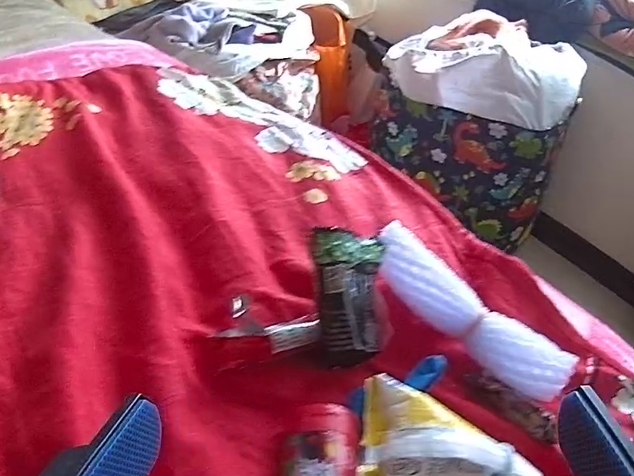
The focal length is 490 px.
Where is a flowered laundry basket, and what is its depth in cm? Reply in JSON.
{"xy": [488, 170], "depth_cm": 115.3}
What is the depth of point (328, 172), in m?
0.42
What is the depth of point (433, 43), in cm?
112.0
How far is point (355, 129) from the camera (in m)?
1.58
